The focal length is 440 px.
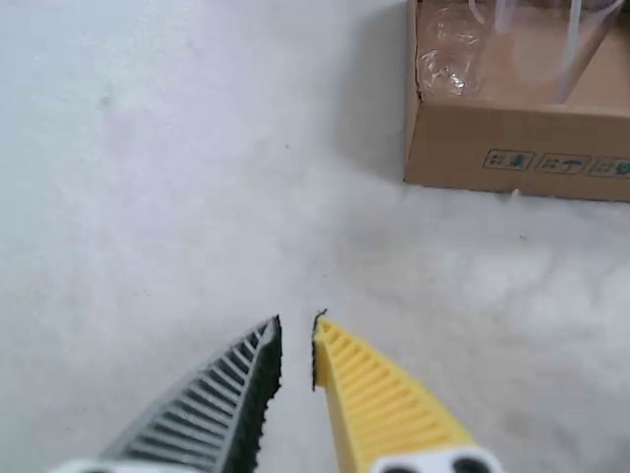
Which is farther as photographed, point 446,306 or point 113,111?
point 113,111

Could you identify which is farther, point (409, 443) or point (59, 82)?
point (59, 82)

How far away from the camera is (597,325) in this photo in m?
0.178

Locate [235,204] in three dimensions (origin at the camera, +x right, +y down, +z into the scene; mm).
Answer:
(-40, -17, 221)

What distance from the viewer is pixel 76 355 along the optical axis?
0.187 meters

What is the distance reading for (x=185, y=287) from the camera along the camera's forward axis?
0.199 metres

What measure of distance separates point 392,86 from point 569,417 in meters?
0.185

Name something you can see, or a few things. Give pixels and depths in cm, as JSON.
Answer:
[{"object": "box", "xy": [512, 158], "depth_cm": 19.5}]

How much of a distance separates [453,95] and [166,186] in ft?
0.517

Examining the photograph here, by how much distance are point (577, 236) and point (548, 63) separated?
10.6 cm

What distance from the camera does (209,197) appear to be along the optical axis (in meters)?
0.224

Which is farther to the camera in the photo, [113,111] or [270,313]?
[113,111]

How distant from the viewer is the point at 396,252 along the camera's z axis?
200 millimetres

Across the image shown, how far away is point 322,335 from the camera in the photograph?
0.121 meters

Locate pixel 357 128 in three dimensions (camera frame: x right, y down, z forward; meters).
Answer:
(0.022, -0.059, 0.241)

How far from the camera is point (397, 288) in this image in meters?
0.192

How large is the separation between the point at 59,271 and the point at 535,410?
0.690 ft

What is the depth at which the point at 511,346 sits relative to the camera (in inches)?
6.95
